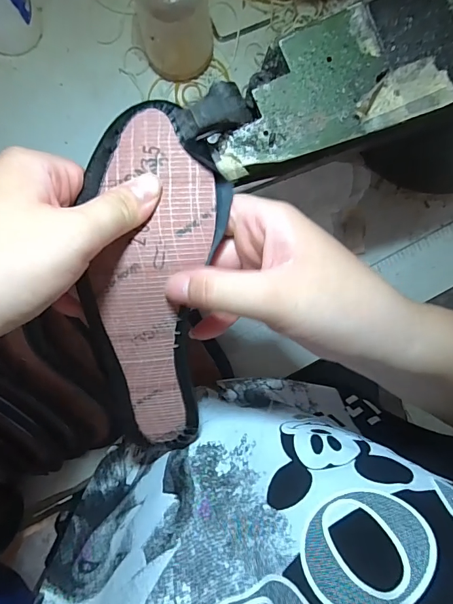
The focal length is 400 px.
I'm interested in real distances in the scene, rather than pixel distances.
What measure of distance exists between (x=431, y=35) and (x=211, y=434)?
285mm

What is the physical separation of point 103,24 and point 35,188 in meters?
0.30

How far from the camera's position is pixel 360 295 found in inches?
7.36

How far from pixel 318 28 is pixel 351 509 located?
25.3 cm

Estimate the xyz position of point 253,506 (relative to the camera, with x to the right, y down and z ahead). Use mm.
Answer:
(15, 116, 227)

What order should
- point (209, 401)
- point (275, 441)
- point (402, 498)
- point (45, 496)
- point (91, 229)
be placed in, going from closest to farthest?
1. point (91, 229)
2. point (402, 498)
3. point (275, 441)
4. point (209, 401)
5. point (45, 496)

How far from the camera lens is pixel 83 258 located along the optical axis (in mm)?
173

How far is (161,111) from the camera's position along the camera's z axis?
0.22 metres

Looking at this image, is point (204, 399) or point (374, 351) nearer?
point (374, 351)

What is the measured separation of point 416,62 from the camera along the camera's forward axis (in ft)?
0.74

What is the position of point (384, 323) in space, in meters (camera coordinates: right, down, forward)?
(0.074, 0.010, 0.186)

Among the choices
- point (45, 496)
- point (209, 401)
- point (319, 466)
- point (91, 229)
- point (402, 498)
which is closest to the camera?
point (91, 229)

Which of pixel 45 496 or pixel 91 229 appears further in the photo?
pixel 45 496

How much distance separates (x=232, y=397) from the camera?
1.117 feet

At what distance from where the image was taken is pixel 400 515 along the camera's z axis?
0.18 metres

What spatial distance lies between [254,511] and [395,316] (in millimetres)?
132

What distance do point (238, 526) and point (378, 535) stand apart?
0.08 m

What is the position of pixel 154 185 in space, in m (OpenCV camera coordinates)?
(-0.037, -0.059, 0.204)

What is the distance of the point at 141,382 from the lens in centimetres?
25.3

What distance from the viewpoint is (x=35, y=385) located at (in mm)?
371

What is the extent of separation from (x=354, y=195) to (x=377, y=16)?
0.653 feet

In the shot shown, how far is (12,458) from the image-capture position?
0.38 metres

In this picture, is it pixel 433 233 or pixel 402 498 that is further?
pixel 433 233
